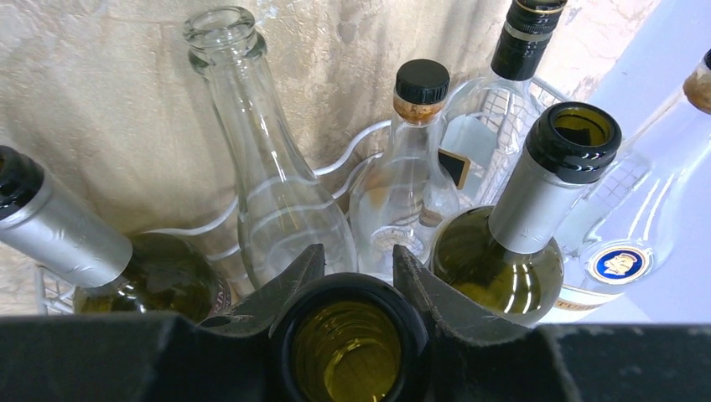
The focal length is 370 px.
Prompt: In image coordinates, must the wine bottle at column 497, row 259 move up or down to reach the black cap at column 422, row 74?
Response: up

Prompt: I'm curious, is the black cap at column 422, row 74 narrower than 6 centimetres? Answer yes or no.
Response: Yes.

